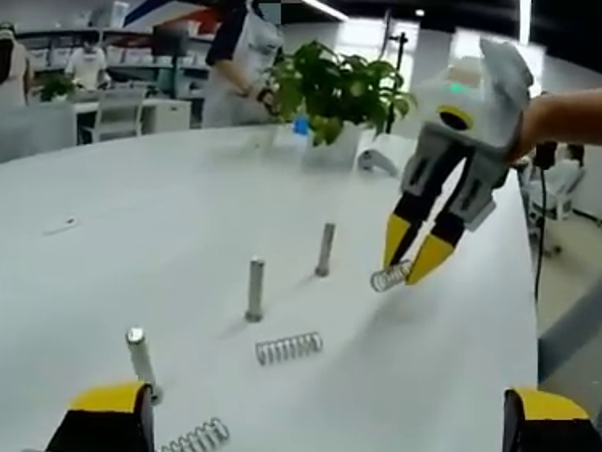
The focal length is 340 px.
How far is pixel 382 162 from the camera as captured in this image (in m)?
0.905

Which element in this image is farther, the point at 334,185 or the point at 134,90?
the point at 134,90

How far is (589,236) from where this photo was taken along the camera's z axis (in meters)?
3.270

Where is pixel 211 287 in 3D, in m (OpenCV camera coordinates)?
(-0.089, 0.060, 0.322)

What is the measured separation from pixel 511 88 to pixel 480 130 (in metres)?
0.038

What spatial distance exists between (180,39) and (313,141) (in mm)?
3500

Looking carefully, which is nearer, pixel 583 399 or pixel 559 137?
pixel 583 399

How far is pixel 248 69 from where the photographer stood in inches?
55.82

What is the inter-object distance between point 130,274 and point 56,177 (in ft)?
1.571

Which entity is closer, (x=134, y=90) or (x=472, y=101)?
(x=472, y=101)

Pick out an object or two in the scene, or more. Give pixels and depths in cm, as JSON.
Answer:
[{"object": "leafy potted plant", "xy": [336, 92], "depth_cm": 78.2}]

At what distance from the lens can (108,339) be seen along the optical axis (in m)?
0.233

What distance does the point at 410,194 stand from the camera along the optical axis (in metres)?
0.271

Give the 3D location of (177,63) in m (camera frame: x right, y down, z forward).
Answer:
(-1.534, -1.953, 3.594)

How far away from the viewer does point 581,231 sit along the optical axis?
133.14 inches

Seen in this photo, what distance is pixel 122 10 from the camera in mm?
3763

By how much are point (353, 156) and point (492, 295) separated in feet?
1.992

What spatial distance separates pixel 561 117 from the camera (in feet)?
0.783
